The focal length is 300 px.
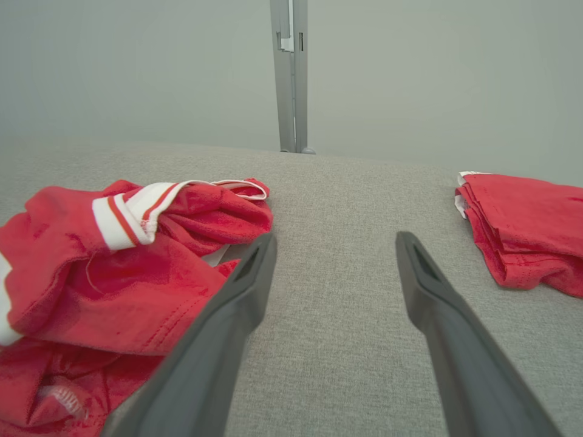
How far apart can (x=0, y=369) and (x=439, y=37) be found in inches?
27.29

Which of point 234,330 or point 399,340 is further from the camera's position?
point 399,340

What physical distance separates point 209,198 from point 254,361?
117mm

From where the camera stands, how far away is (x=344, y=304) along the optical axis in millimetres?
223

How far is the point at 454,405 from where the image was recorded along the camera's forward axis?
0.06 m

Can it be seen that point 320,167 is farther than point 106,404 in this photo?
Yes

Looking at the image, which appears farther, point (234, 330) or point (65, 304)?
point (65, 304)

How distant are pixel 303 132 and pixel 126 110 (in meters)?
0.42

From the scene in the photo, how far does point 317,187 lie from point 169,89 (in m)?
0.52

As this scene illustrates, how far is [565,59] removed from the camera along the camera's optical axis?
0.48 meters

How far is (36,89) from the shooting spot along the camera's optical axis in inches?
29.51

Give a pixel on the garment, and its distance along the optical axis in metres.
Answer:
(107, 286), 0.173 metres

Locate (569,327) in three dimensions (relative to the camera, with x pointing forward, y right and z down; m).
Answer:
(0.199, 0.211, 0.084)

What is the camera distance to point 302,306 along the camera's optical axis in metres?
0.23

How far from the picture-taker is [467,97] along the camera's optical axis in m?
0.56

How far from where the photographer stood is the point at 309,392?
18.1 cm

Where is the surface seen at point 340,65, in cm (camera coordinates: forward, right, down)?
(58.7, 9.9, -30.6)

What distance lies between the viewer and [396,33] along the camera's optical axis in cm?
53.3
